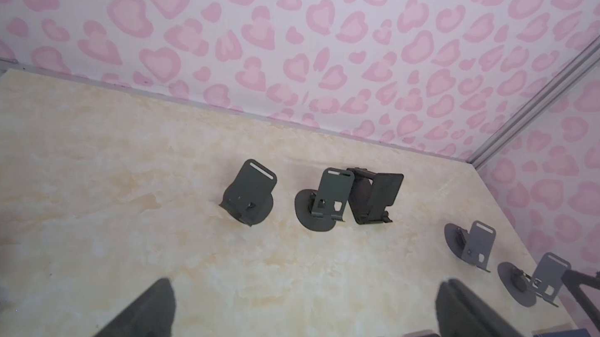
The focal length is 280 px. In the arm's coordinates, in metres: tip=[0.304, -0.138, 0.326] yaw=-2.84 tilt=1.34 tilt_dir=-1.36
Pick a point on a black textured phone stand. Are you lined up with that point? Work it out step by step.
Black textured phone stand: at (375, 188)
Where the gripper would land, going straight down: below the image
Offset right in the image ~ 0.234 m
Offset up in the image ~ 0.287 m
Image right, in the arm's axes = (cos(yaw), sin(yaw)) = (cos(-2.84), sin(-2.84)) = (-0.955, -0.297)
Image up, in the arm's axes = (-sin(yaw), cos(yaw)) = (0.297, -0.955)
Move = offset right * image right + offset up * image up = 0.234 * (-0.955, -0.297) + 0.287 * (0.297, -0.955) = (-0.138, -0.344) m
Target = tip + move = (0.304, -0.138) + (-0.138, -0.344) = (0.166, -0.482) m
Distance to move = sqrt((-0.138)**2 + (-0.344)**2) = 0.371 m
Lined up (within 0.02 m)? 0.371 >= 0.02, so no
